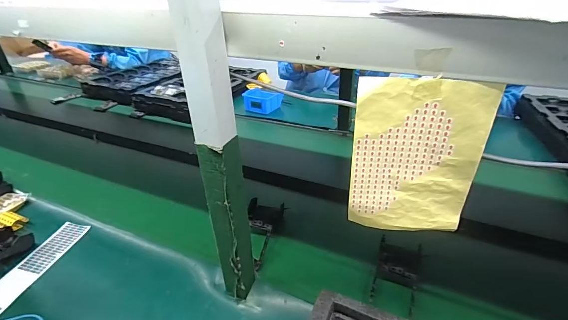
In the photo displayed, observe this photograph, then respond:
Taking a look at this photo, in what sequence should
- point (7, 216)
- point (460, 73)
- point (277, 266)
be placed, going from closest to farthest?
point (460, 73)
point (277, 266)
point (7, 216)

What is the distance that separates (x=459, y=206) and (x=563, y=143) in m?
0.80

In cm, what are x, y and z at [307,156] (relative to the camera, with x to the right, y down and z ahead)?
(7.9, -1.1, 106.7)

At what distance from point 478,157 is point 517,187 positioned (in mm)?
897

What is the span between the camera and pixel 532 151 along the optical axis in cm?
115.9

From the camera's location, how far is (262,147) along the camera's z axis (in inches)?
43.37

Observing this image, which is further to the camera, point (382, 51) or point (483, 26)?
point (382, 51)

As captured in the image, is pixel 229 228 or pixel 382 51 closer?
pixel 382 51

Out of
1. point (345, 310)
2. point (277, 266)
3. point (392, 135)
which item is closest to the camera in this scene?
point (392, 135)

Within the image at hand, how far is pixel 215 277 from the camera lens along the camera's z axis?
1.958ft

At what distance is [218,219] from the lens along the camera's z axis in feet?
1.55

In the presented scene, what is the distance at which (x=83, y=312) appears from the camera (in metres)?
0.56

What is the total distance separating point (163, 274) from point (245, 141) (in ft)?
1.87

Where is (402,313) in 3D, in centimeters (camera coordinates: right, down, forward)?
(19.9, 25.8, 53.8)

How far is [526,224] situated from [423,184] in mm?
924

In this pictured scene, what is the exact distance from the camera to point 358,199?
373 millimetres

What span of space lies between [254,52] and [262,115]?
2.994 ft

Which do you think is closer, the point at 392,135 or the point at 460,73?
the point at 460,73

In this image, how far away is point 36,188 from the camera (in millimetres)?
863

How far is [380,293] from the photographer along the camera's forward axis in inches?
22.48

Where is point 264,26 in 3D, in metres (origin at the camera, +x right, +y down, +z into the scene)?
(-0.021, -0.141, 0.339)

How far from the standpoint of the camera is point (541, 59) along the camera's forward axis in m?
0.25

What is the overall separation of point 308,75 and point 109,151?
1.03 meters
